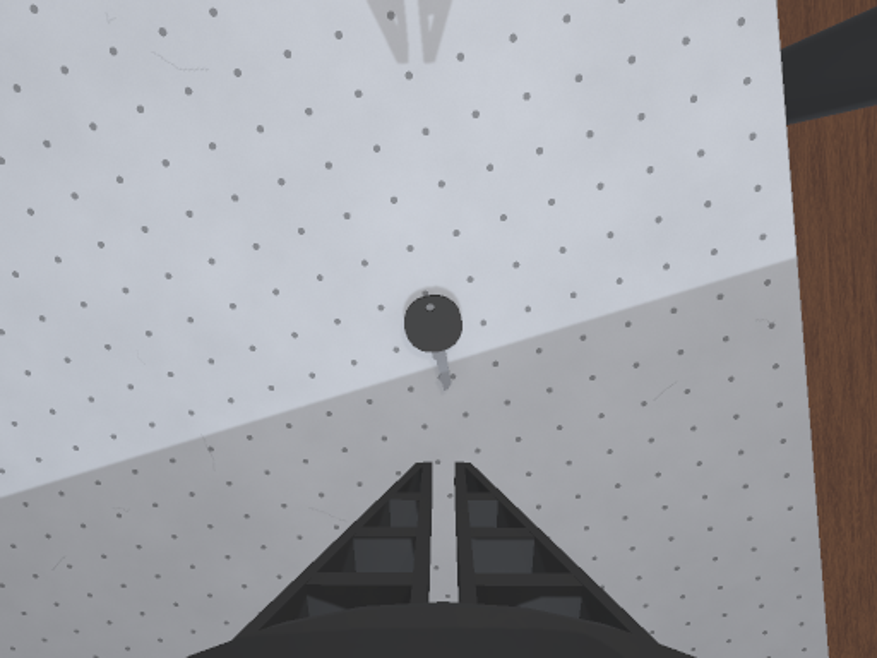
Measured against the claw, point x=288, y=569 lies left.
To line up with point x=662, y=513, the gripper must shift right.
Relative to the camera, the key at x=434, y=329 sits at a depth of 20.1cm.
